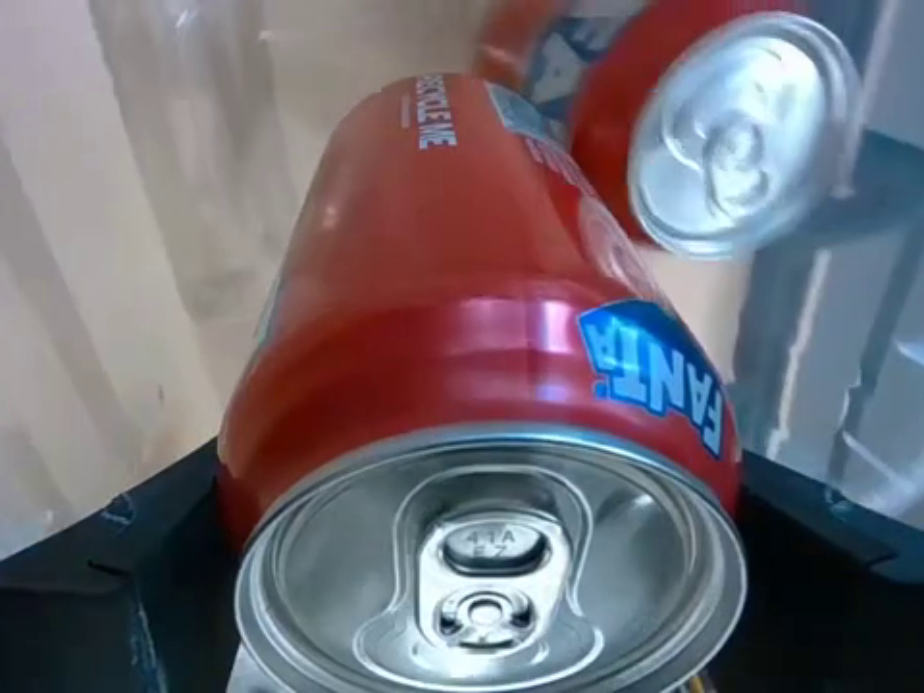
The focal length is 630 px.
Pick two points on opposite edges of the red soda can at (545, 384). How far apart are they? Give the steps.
Real size ≈ 5.9 cm
Endpoints: (239, 384), (720, 384)
Size in pixels = 720 − 239 = 481 px
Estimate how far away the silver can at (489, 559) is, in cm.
7.4
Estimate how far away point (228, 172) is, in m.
0.24
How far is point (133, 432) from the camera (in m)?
0.30
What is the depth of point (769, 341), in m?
0.34
